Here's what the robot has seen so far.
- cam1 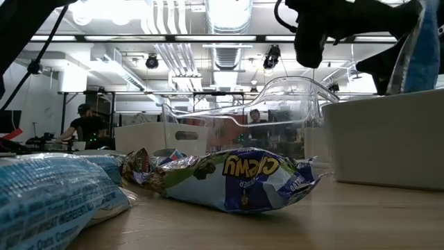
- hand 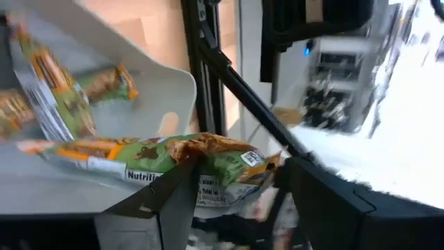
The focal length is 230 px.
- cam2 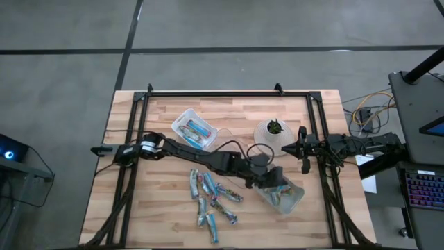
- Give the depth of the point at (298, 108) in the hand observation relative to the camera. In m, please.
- Around 4.56 metres
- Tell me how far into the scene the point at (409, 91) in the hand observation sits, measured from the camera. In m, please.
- Around 3.49 metres
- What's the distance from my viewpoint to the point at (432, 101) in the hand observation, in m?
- Around 3.28 metres
